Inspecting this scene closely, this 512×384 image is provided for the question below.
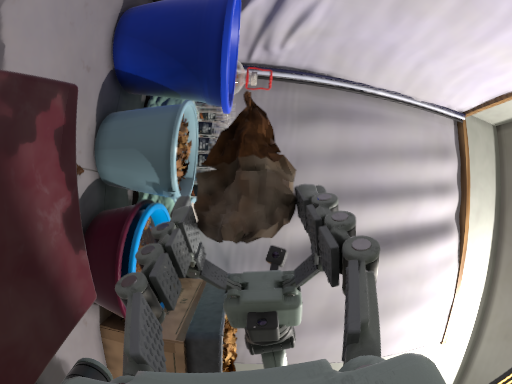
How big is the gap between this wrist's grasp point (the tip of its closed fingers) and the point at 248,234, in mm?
18

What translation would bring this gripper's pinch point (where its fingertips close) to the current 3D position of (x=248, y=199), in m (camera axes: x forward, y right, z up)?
(0.003, 0.002, 0.014)

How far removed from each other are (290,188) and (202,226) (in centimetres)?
6.4

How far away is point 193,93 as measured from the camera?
58.9cm

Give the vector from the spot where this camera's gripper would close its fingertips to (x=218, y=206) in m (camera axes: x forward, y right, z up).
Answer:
(0.013, -0.018, 0.009)

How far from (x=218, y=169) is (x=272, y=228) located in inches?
2.85

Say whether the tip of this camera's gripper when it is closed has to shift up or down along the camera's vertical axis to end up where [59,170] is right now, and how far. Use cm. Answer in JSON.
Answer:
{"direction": "up", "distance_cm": 3.9}

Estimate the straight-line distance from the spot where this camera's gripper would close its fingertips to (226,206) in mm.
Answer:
19

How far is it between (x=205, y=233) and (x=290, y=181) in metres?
0.067

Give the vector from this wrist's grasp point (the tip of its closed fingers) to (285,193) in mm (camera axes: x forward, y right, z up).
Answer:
(5, 24, 18)

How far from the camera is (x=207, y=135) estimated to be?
950mm

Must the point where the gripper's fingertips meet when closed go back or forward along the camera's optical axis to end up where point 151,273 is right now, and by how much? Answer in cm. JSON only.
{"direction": "back", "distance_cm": 5.2}

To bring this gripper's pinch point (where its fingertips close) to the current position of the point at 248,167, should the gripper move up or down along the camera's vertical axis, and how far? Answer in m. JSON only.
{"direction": "up", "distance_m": 0.035}

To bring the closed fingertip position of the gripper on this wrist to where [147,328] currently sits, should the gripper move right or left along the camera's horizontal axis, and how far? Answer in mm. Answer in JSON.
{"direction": "left", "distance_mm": 32}

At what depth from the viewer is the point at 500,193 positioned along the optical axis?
1393 mm

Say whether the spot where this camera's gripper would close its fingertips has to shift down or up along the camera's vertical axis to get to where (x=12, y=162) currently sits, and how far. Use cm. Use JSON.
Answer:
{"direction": "up", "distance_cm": 4.1}

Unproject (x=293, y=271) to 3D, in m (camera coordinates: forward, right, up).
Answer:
(0.271, 0.042, -0.090)

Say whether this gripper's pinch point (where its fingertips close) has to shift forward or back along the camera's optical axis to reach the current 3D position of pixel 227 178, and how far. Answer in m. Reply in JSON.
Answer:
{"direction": "forward", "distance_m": 0.036}

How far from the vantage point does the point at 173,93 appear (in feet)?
1.967

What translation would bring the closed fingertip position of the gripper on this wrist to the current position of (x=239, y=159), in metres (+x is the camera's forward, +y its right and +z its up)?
(0.021, -0.005, 0.041)
